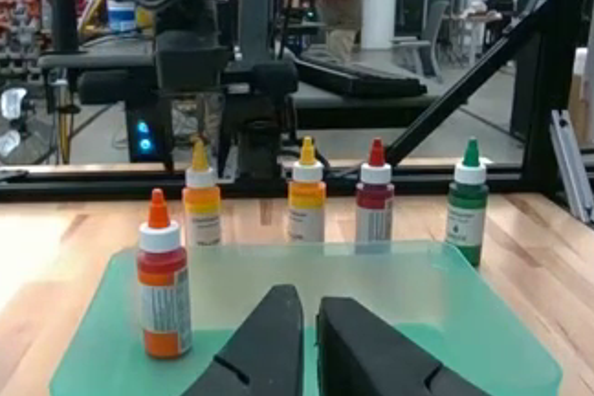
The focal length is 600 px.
- Which side should I shove the orange-topped bottle at 164,272 from, right or left, so it slides out of the frame across the more distant side edge?
- Left.
- Viewed in portrait after a clockwise quarter-turn, does the teal tray at 411,279 lie toward the bottom or top?
- Bottom.
